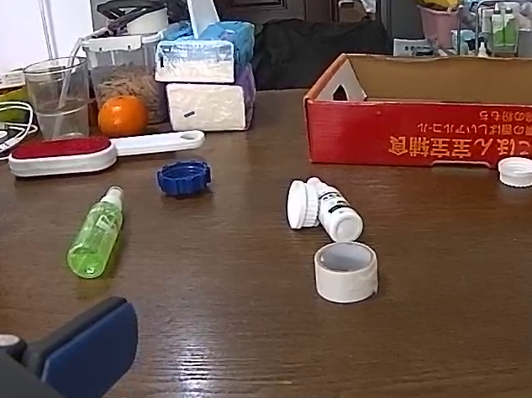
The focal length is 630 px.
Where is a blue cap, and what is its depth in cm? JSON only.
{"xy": [182, 177], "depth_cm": 64.0}
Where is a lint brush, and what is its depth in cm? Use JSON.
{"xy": [64, 159], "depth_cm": 66.5}
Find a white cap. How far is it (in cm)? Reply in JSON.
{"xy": [517, 170], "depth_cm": 60.7}
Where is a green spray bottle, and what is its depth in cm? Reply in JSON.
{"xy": [96, 232], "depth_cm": 48.9}
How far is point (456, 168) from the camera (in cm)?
66.0
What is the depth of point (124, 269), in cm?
48.8
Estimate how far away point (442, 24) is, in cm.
300.8
